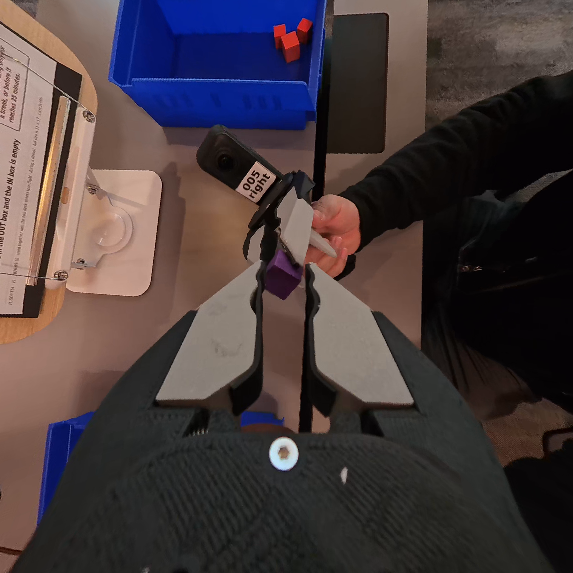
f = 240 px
the purple cube at <281, 279> depth (cm): 14.9
point <390, 18> camera range (cm): 41.5
distance from the purple cube at <281, 279> to point <212, 60> (cm): 51.8
point <212, 60> depth estimate (cm): 43.9
far object point <132, 47> vs point <60, 35>: point <60, 35>
camera-nearest of point <525, 463> and point <552, 189>: point <525, 463>
